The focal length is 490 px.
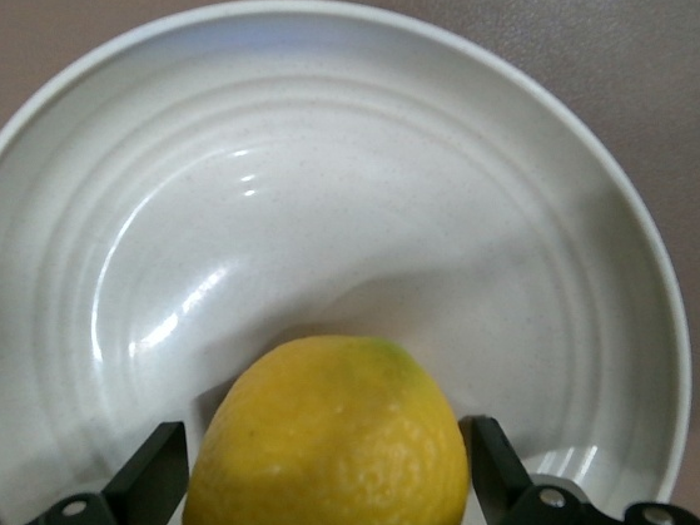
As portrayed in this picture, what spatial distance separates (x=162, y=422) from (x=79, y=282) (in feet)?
0.158

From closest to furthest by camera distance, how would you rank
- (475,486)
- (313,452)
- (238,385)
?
(313,452), (238,385), (475,486)

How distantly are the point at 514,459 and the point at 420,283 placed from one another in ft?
0.167

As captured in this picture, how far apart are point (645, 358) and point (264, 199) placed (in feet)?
0.356

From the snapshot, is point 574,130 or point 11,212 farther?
point 11,212

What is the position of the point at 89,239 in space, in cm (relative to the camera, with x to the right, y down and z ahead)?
(-7.4, -0.6, 13.9)

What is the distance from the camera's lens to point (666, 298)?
4.39 inches

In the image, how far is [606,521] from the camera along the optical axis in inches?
4.04

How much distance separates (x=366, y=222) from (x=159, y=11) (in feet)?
0.274

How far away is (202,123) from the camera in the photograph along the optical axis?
12.8 centimetres

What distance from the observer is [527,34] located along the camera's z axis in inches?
4.93

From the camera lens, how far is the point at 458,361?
5.43 inches

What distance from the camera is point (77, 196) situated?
133 mm

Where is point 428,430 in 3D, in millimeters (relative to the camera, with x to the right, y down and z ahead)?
(17, 36, 106)

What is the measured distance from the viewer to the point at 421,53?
10.8 cm

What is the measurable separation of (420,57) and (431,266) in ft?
0.179

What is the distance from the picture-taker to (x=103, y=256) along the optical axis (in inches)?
5.56

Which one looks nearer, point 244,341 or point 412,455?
point 412,455

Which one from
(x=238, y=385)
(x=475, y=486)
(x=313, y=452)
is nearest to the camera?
(x=313, y=452)

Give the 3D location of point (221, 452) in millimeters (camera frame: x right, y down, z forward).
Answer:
(-28, 42, 107)

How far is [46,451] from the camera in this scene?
14.9 centimetres

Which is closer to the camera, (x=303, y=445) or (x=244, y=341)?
(x=303, y=445)
